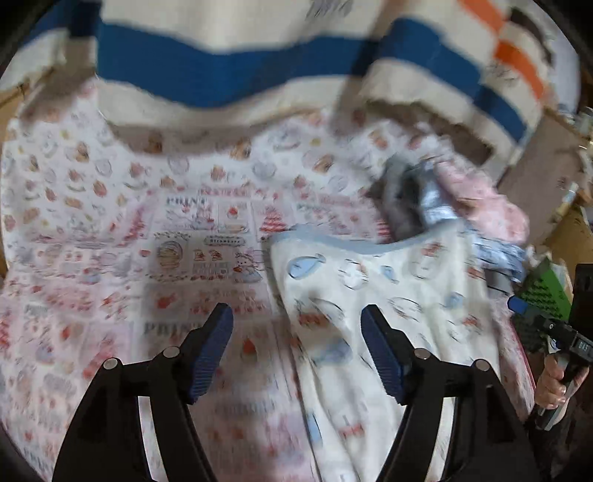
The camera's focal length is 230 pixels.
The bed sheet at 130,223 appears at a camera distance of 21.9 cm.
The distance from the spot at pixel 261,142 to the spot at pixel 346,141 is 12.4 cm.
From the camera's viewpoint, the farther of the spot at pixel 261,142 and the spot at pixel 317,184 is the spot at pixel 317,184.
